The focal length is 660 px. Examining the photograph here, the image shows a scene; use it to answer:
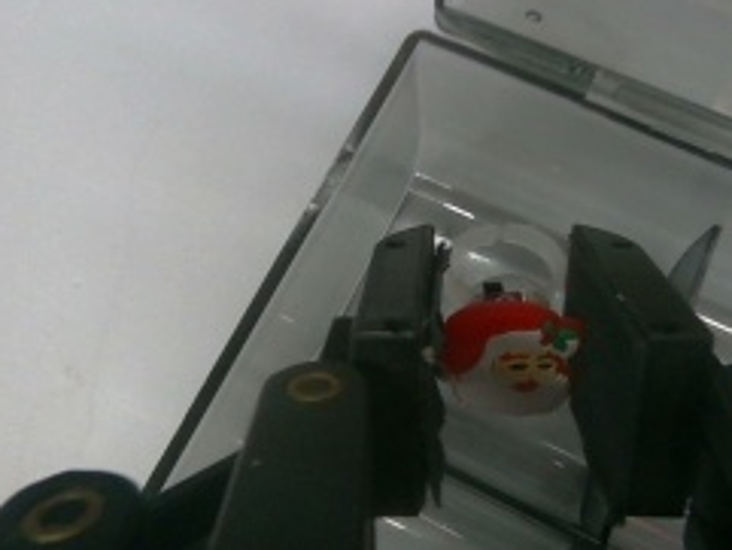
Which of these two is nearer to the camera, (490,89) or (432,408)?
(432,408)

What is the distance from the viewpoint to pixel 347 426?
2.53 inches

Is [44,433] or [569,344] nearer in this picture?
[569,344]

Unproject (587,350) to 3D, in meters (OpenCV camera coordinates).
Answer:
(0.029, 0.010, 0.084)

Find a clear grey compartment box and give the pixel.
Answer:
[296, 262]

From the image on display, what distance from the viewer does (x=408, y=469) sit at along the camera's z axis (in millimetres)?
78

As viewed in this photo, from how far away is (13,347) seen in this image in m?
0.148

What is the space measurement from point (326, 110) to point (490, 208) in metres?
0.047

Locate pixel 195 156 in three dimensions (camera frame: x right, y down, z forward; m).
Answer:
(-0.039, -0.028, 0.157)

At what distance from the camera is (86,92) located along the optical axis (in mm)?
165

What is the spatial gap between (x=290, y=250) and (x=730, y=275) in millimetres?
92

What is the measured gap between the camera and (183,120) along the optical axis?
16.0 centimetres

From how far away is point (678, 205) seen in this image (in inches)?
4.77

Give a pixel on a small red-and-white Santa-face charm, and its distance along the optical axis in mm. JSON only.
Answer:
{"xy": [508, 347], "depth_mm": 87}

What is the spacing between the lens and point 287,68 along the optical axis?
0.531ft

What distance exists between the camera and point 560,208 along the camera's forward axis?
136 millimetres

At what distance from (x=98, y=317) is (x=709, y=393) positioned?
12.3 cm

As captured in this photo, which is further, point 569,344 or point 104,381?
point 104,381
